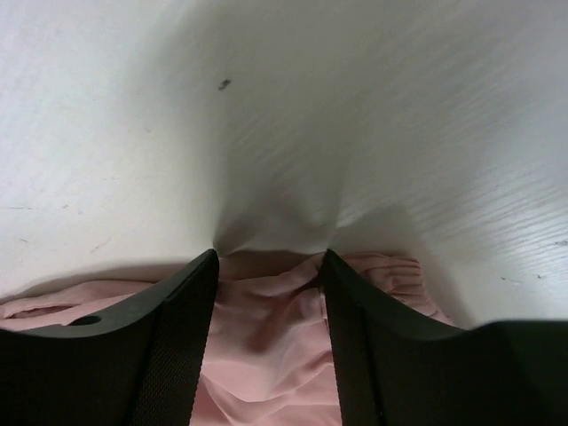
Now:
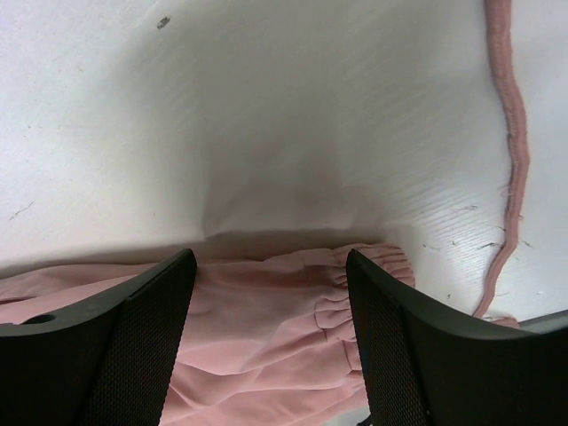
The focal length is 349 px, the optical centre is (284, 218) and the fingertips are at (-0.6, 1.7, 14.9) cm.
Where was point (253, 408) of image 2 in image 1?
[305, 421]
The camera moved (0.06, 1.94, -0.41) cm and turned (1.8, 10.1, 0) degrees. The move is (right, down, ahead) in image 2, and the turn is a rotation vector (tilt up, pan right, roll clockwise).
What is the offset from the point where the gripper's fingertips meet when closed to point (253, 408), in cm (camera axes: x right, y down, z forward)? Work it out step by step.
Same point in image 1: (305, 421)
Lens distortion: small
With the camera's turn undone = (305, 421) rotated by (-1.8, -10.1, 0) degrees = (243, 437)
Shift in y = 437 - 408 = 29 px
Pixels from centre = 437 - 218 = 219 px
Depth = (focal length * move down - pixels from centre * move ahead) / shift = (349 * 1.94 - 219 * (-0.41)) / 29 = (677.06 - (-89.79)) / 29 = 766.85 / 29 = 26.4 cm
Right of the camera ≈ -2.4 cm
Down from the camera ≈ 14.6 cm
Offset = (right, down, depth) - fingertips = (-2.4, 14.6, 26.4) - (-0.6, 1.7, 14.9) = (-1.8, 12.9, 11.5) cm
Between the fingers? no
